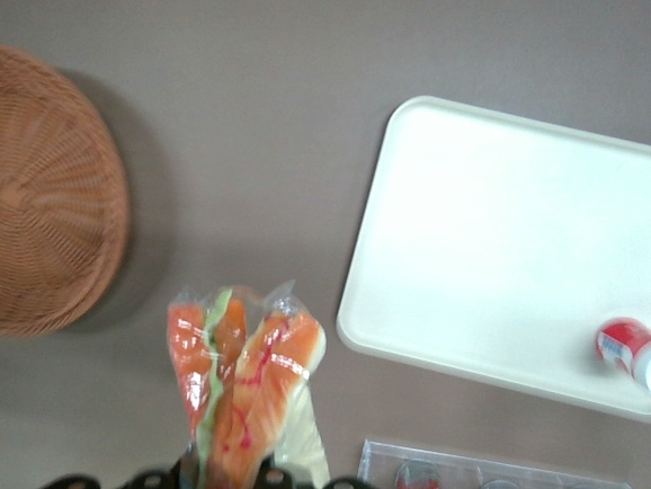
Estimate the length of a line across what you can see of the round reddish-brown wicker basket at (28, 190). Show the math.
Physical size ~ 28.3 cm
Opposite edges: (29, 55), (29, 335)
Size in pixels = 335 - 55 = 280 px
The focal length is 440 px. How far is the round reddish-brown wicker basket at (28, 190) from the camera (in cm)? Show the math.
Depth = focal length * physical size / size in pixels = 440 * 28.3 / 280 = 44.5 cm
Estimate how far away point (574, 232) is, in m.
0.441
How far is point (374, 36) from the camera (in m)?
0.426
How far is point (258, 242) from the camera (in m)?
0.479
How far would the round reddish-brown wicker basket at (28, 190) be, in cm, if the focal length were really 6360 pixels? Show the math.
Depth = focal length * physical size / size in pixels = 6360 * 28.3 / 280 = 642.8 cm
